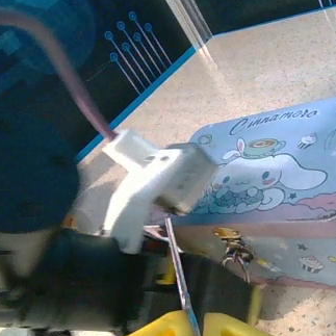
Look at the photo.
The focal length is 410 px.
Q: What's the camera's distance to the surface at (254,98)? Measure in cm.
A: 56.5cm
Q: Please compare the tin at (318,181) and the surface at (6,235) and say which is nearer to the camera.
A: The surface at (6,235)
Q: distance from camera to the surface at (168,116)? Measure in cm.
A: 69.2cm
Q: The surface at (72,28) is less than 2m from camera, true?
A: Yes
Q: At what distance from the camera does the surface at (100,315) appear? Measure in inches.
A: 8.8in
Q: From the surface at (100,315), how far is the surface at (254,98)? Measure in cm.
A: 41.5cm
